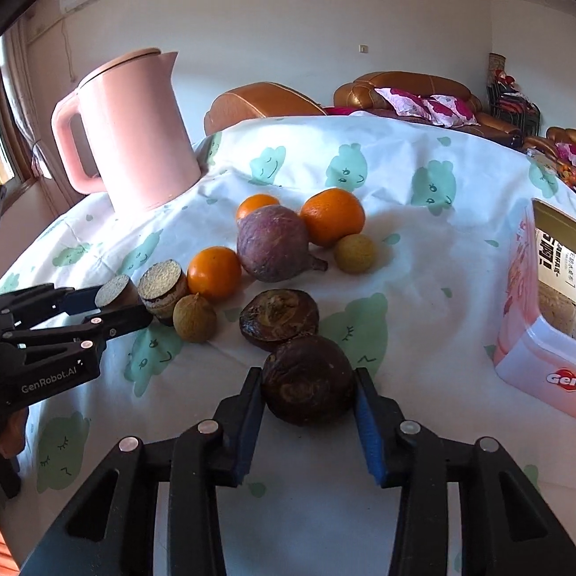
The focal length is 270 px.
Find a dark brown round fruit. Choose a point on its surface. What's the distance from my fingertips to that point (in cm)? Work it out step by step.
Where the fingertips would meet: at (308, 380), depth ≈ 12.9 cm
Dark brown round fruit: at (306, 384), depth ≈ 10.2 cm
Forward = object depth - fingertip depth = 10.2 - 12.9 = -2.7 cm
Right of the fingertips ≈ -0.1 cm
Down from the fingertips ≈ -0.6 cm
Distance = √(forward² + right² + down²) = √((-2.7)² + (-0.1)² + (-0.6)²) = 2.8 cm
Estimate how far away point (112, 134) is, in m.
0.212
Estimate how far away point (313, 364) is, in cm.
10.4
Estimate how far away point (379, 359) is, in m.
0.131
